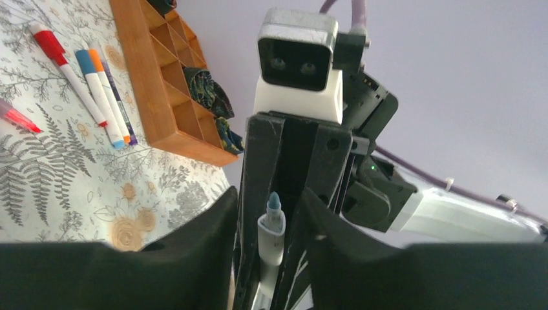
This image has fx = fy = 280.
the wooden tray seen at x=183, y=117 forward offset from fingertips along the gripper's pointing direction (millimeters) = 284
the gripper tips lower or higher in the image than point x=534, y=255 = higher
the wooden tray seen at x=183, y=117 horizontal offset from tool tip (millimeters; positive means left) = 158
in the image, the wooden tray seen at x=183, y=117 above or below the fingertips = above
